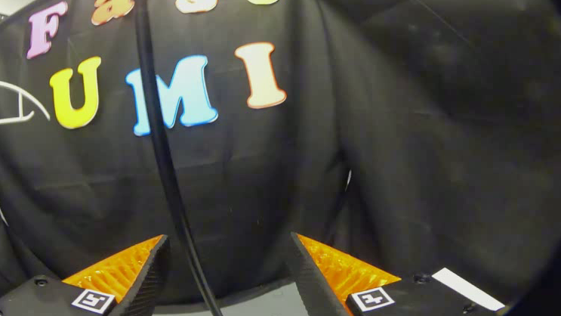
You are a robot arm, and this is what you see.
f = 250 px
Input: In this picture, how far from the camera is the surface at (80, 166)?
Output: 0.726 meters
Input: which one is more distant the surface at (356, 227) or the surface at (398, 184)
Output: the surface at (356, 227)
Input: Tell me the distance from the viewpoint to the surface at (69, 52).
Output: 0.640 meters
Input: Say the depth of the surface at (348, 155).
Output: 0.899 meters
